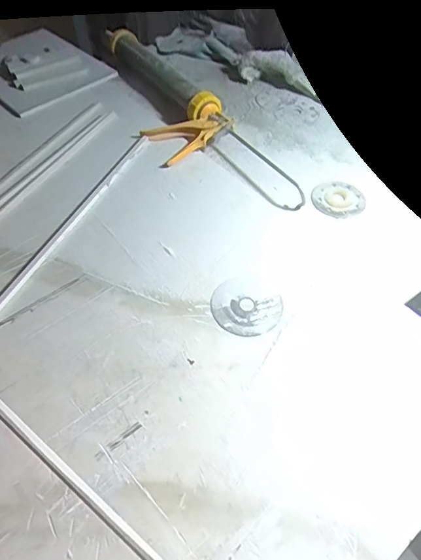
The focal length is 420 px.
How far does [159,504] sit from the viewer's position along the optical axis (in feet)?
1.39

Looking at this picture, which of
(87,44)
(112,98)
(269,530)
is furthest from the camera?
(87,44)

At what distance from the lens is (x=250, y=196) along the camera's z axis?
0.70 metres

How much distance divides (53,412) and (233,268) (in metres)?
0.30

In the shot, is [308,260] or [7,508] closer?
[7,508]

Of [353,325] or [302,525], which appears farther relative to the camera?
[353,325]

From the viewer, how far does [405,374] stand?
515 millimetres

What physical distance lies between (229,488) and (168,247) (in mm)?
342

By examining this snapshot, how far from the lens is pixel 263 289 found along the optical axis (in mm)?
579

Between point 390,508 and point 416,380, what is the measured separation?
0.517 feet

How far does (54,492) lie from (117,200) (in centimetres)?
43.5

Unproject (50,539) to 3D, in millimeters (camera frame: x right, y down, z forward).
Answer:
(-157, 255, 407)

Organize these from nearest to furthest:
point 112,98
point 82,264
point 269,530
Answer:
point 269,530, point 82,264, point 112,98

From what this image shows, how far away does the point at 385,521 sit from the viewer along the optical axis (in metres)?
0.41

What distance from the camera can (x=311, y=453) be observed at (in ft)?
1.49

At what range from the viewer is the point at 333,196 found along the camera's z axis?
0.70 meters

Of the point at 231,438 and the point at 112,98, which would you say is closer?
the point at 231,438

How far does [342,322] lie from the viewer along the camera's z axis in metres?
0.56

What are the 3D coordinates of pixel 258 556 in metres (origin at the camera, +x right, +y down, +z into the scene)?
(0.046, 0.265, 0.398)

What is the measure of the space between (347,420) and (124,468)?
25.6cm

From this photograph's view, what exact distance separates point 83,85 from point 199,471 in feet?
2.42

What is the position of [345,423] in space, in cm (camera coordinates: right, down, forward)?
(15.5, 16.6, 47.7)

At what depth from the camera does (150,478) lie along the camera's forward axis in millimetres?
438
